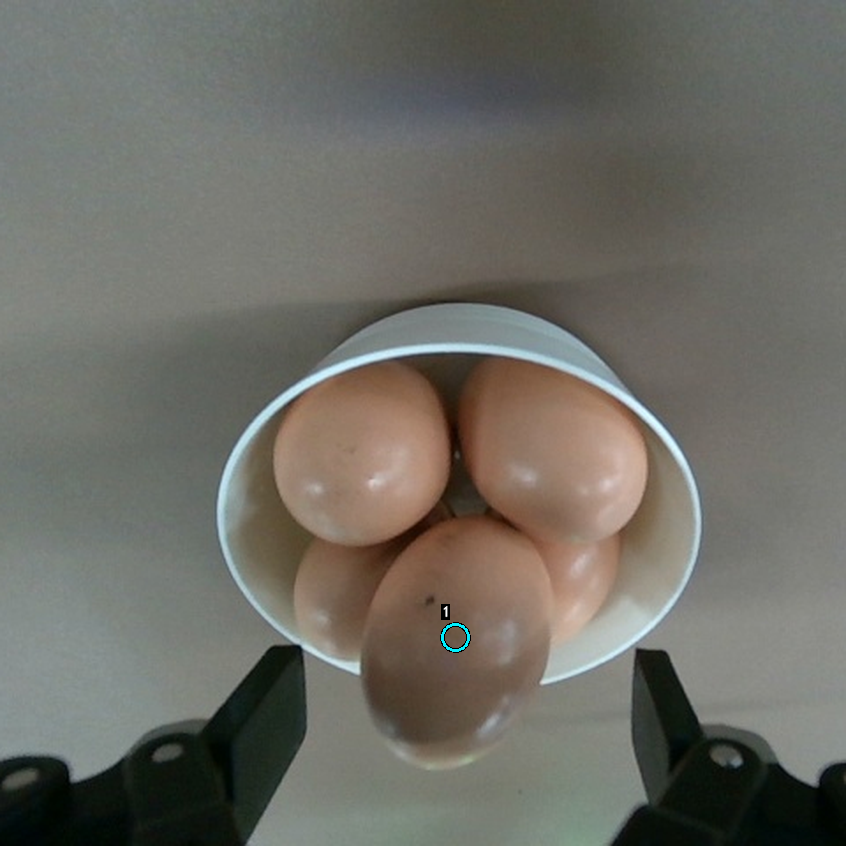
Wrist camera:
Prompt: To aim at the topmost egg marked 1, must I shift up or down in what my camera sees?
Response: Up.

